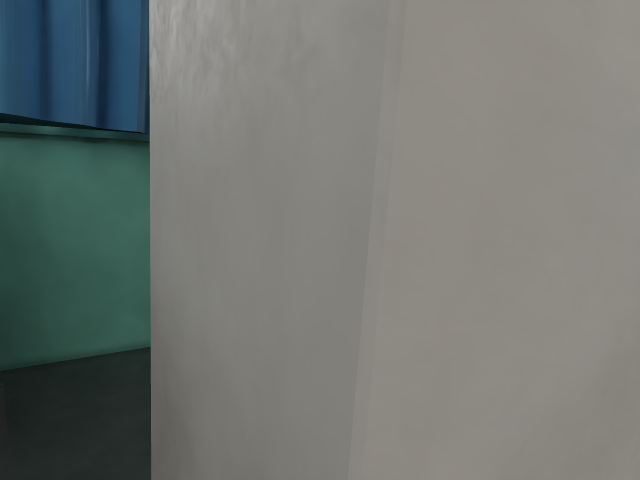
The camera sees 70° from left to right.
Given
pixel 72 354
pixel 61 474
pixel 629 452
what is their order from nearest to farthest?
pixel 629 452 → pixel 61 474 → pixel 72 354

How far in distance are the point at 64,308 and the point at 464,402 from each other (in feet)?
6.439

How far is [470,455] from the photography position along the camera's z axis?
336 mm

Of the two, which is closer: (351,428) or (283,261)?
(351,428)

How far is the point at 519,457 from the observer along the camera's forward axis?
0.374 metres

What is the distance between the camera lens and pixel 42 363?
189.3cm

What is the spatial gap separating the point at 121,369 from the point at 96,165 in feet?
2.757

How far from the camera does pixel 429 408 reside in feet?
0.984

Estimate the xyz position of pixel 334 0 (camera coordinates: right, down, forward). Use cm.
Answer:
(0.9, -14.1, 27.0)

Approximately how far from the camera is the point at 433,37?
0.241 metres

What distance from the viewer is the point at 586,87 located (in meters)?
0.322

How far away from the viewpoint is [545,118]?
30.5cm

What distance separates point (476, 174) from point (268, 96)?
0.547 feet

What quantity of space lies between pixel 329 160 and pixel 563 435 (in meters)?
0.330

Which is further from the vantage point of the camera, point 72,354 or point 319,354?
point 72,354

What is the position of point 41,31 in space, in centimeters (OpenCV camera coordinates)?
(-99.3, -74.3, 163.7)

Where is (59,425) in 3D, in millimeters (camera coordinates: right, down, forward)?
(-853, 607, 1503)

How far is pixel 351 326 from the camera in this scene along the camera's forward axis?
0.271m

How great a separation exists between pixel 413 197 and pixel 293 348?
14.7cm

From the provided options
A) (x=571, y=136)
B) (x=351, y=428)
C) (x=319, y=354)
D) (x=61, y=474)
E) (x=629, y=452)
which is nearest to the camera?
(x=351, y=428)

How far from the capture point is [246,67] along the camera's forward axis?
382 mm

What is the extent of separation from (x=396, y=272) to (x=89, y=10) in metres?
1.817
